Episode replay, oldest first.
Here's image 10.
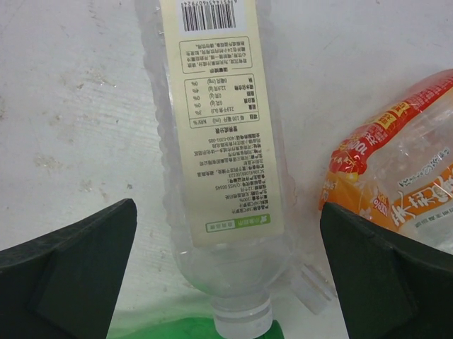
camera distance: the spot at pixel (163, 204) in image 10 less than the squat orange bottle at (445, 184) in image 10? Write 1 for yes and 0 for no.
0
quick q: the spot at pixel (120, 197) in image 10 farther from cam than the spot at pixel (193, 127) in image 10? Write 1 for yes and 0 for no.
1
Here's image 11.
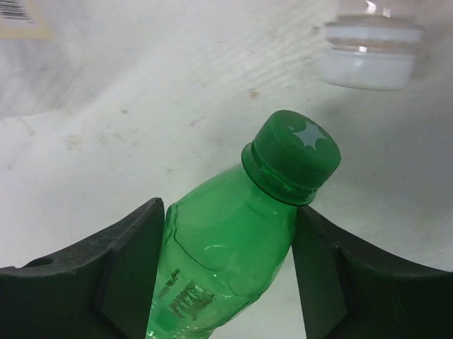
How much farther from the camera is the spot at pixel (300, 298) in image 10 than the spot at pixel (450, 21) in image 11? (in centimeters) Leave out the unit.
9.3
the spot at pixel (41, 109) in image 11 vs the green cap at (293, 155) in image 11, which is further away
spot at pixel (41, 109) in image 11
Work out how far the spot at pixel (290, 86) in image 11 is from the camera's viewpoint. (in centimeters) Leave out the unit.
15.6
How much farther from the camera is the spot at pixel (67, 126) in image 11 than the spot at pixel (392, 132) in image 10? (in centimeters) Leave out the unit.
4.3
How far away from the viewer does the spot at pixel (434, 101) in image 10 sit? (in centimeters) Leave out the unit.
19.2
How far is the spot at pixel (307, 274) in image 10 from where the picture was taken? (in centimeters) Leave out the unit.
21.3
